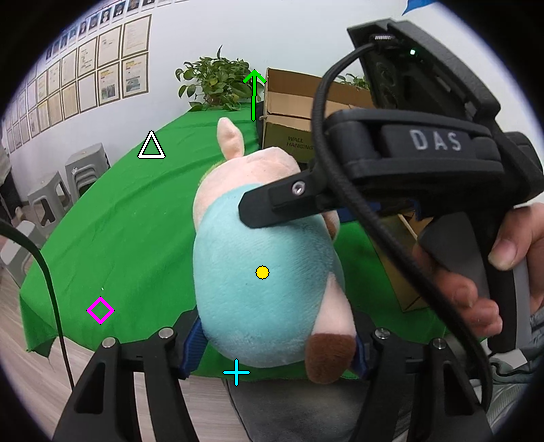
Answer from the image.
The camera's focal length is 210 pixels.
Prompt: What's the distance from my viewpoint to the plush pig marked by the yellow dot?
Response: 7.9 cm

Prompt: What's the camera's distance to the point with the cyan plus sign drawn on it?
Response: 12.4 cm

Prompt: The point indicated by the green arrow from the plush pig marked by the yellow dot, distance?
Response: 128.4 cm

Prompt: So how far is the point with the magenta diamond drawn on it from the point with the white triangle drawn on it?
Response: 41.9 cm

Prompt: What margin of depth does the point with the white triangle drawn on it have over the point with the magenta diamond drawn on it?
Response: 27.3 cm

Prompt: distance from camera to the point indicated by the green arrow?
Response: 93.1 cm

